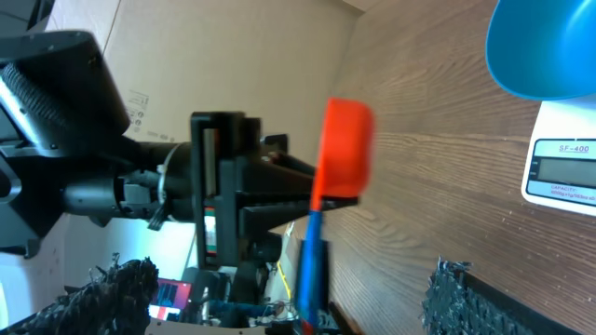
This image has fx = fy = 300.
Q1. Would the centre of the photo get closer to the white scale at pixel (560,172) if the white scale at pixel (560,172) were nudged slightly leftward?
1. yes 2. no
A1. 1

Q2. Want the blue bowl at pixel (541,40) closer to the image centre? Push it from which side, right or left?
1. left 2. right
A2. 2

